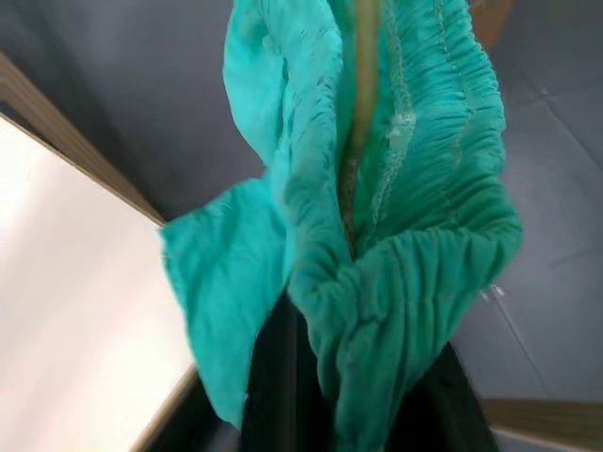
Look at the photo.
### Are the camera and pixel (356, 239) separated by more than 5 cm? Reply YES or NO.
YES

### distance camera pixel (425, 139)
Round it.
9 cm

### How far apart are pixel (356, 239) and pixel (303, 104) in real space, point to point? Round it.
3 cm

